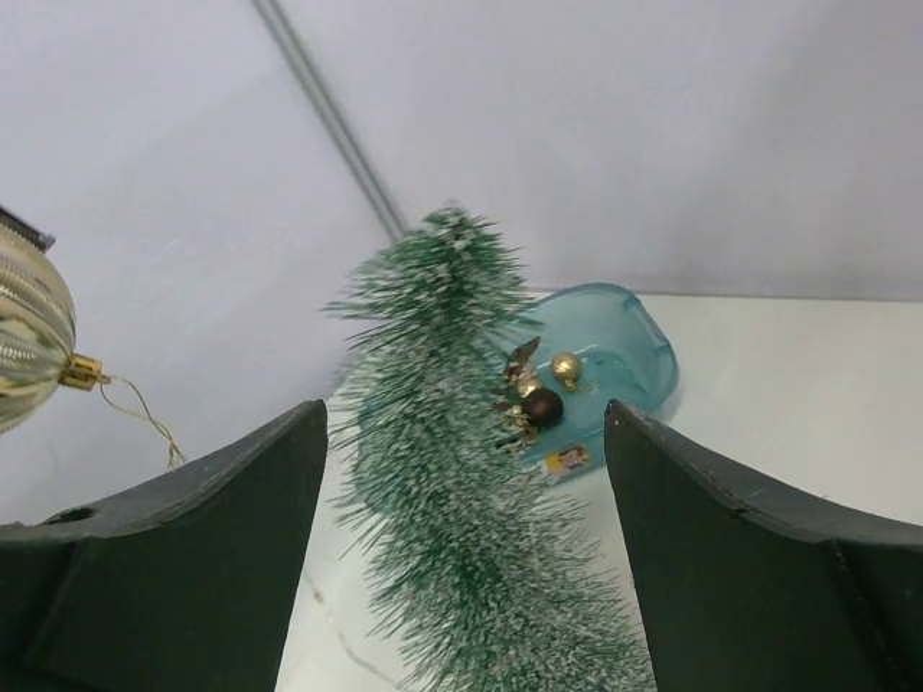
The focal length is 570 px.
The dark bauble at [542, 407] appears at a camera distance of 64.2 cm.
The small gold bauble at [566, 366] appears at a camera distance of 69.2 cm.
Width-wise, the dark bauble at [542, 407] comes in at 4.3 cm.
